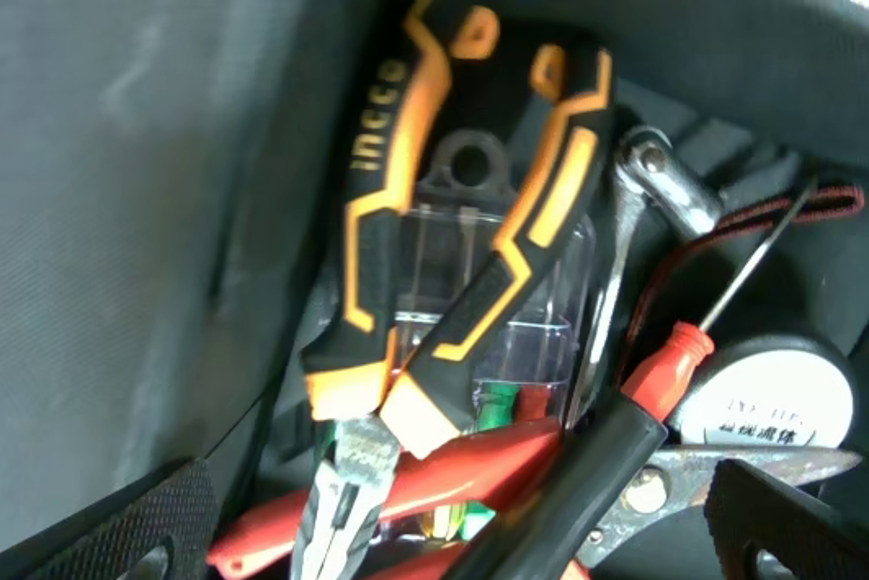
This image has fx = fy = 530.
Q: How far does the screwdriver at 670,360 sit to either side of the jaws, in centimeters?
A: 5.2 cm to the right
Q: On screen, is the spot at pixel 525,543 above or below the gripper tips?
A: below
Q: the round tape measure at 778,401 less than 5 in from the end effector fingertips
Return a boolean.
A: true
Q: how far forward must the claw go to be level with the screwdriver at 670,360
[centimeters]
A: 4.0 cm
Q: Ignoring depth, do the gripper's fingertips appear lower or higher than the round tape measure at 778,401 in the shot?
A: lower
